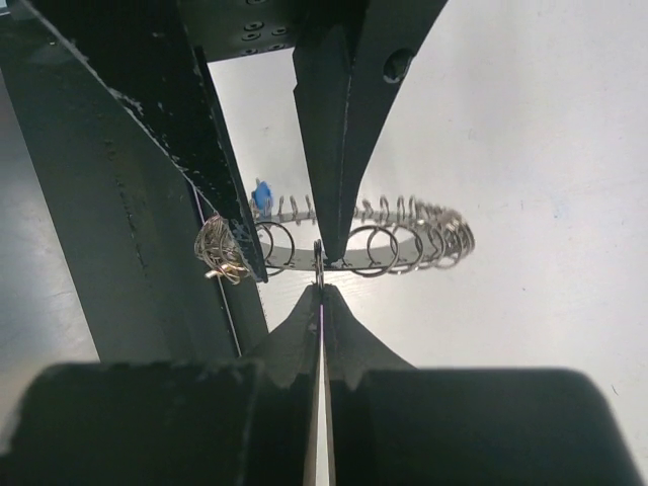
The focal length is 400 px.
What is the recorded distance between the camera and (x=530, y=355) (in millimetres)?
412

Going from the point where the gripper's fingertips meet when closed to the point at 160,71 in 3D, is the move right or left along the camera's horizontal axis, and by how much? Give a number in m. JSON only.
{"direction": "left", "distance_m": 0.030}

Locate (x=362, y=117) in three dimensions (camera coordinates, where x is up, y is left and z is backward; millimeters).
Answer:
(34, -10, -104)

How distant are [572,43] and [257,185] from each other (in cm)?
31.6

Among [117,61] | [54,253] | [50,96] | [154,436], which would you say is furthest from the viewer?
[54,253]

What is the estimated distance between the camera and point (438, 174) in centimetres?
37.2

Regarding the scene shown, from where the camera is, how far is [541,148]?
37.2cm

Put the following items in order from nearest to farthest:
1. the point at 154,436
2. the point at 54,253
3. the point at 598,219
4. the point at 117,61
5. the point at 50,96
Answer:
1. the point at 154,436
2. the point at 117,61
3. the point at 50,96
4. the point at 54,253
5. the point at 598,219

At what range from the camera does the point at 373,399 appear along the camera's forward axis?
0.032 metres

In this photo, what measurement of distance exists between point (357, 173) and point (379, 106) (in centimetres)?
2.3

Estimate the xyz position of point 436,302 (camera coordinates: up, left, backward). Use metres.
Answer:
(-0.054, -0.112, -0.395)

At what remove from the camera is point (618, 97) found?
36.8 centimetres

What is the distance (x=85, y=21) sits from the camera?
2.45 inches

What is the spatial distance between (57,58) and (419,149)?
0.325m

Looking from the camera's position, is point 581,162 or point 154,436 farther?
point 581,162

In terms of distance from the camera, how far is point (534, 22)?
0.351 m

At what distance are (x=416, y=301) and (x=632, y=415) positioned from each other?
0.929 feet

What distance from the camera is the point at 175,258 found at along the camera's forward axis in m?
0.369

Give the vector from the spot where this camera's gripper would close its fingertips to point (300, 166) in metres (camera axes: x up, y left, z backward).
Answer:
(0.093, 0.022, -0.214)

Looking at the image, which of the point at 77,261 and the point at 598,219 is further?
the point at 598,219

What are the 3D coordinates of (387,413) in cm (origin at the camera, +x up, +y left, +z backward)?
(-1.3, -0.5, -3.1)

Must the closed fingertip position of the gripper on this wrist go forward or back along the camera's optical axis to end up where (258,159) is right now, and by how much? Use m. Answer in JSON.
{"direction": "forward", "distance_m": 0.212}

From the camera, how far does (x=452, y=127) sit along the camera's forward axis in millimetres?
364

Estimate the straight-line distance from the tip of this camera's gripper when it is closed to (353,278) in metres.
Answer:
0.239

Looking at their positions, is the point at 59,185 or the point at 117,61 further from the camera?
the point at 59,185

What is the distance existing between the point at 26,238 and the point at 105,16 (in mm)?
381

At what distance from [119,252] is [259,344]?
0.327 m
